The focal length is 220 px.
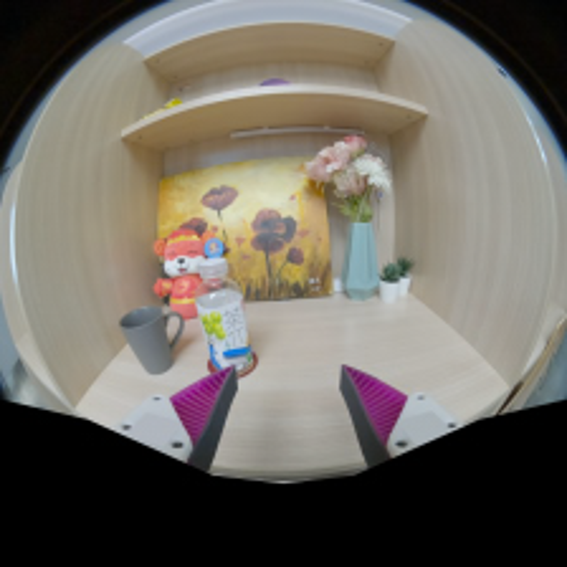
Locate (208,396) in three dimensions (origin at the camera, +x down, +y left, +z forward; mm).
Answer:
(67, 44, 113)

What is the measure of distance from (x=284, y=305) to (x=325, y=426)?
381mm

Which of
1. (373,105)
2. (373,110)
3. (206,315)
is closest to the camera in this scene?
(206,315)

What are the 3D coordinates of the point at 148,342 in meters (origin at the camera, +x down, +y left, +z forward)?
(0.096, 0.216, 0.294)

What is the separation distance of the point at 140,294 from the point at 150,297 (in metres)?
0.052

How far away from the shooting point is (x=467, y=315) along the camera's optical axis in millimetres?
328

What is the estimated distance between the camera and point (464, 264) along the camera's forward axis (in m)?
0.333

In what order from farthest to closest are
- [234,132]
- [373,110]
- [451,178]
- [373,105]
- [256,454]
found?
[234,132]
[373,110]
[373,105]
[451,178]
[256,454]

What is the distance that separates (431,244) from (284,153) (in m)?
0.480

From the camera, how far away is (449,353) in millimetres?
306

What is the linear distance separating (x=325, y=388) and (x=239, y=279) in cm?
38.8

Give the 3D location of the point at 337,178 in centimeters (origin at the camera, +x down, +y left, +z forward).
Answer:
(-24.4, -12.6, 46.8)

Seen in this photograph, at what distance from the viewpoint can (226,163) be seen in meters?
0.584

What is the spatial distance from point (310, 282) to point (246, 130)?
1.581 feet

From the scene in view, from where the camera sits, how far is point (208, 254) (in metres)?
0.540

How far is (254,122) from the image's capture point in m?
0.478

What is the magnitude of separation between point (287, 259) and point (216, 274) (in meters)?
0.327

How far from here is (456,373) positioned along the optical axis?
25.2 centimetres

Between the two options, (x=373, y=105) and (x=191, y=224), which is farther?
(x=191, y=224)

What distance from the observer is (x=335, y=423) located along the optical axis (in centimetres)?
22.7

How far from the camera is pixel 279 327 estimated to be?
47.2 centimetres

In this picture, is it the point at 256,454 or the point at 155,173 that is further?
the point at 155,173
